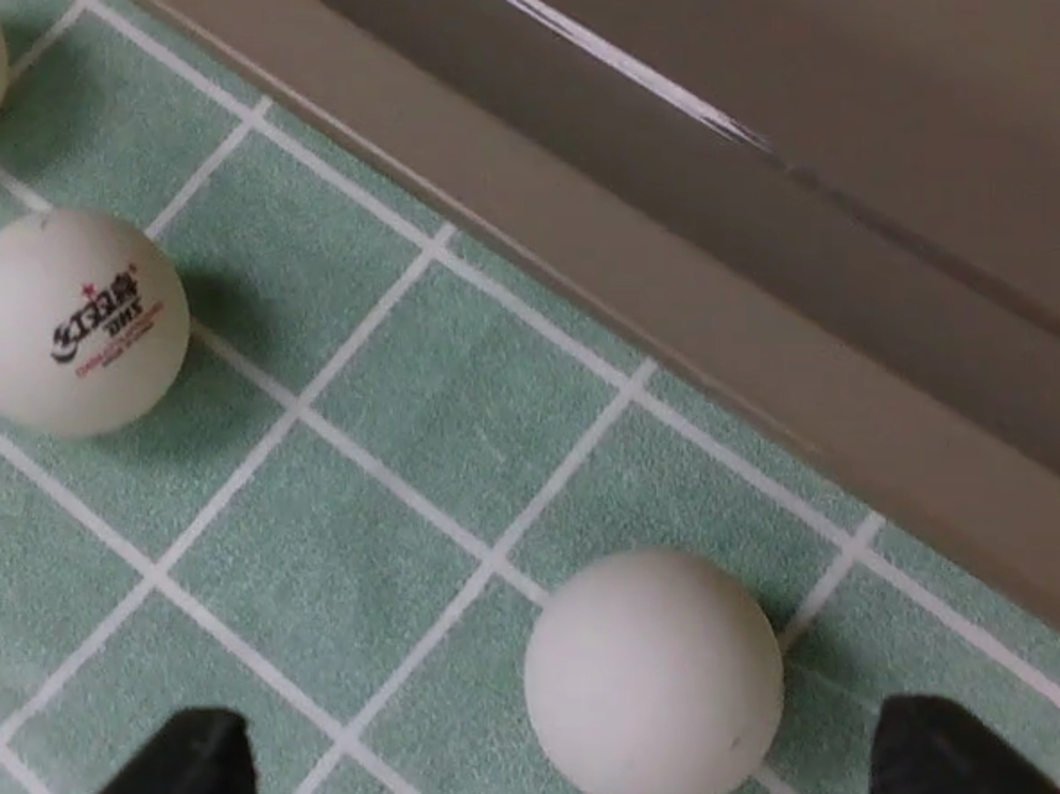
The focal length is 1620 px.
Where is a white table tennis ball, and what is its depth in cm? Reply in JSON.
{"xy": [653, 667], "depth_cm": 23.6}
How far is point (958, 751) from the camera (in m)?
0.10
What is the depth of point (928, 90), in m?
0.30
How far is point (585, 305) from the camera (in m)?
0.20
